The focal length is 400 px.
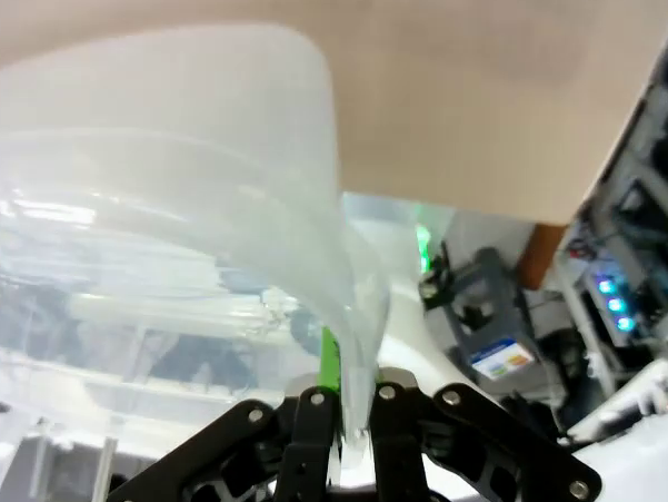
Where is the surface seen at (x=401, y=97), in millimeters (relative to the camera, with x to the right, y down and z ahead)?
(57, -130, 323)

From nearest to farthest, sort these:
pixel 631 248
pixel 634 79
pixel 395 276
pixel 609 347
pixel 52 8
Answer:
1. pixel 52 8
2. pixel 634 79
3. pixel 395 276
4. pixel 631 248
5. pixel 609 347

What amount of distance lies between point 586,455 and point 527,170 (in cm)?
127.7

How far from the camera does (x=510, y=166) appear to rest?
0.370 meters

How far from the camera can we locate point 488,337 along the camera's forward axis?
145.8 centimetres

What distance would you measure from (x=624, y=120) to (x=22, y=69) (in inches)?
22.94

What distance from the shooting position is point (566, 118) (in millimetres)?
329

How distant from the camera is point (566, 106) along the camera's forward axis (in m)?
0.321

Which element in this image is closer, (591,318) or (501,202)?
(501,202)

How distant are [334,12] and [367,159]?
0.457 feet

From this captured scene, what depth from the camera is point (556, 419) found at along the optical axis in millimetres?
1989

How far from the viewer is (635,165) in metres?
1.230

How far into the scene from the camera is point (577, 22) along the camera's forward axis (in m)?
0.262

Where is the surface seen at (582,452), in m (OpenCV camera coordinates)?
(0.882, 0.710, 1.110)

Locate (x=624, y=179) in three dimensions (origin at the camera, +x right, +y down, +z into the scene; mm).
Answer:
(1140, -286, 1283)

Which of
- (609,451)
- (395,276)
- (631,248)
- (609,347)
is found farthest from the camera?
(609,347)

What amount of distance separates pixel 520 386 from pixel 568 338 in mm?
442

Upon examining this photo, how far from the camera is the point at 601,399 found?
47.74 inches

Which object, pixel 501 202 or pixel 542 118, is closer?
pixel 542 118

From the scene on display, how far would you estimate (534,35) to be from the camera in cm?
27.6

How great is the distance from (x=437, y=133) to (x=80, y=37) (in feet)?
1.075

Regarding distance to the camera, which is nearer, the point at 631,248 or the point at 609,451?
the point at 609,451

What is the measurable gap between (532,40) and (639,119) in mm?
1400
